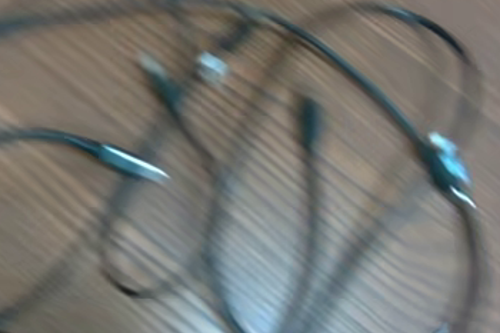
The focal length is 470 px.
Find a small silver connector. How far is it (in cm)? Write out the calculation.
Location: (113, 156)
Opposite edges: (99, 149), (162, 180)
Span in the image = √((162 - 99)² + (180 - 149)²) = 70 px
Physical span ≈ 3.8 cm
Distance from the camera = focal length × physical span / span in the image = 470 × 3.8 / 70 = 25.5 cm
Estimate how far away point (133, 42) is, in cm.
27.2
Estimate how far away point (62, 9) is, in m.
0.267
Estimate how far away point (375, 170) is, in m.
0.286
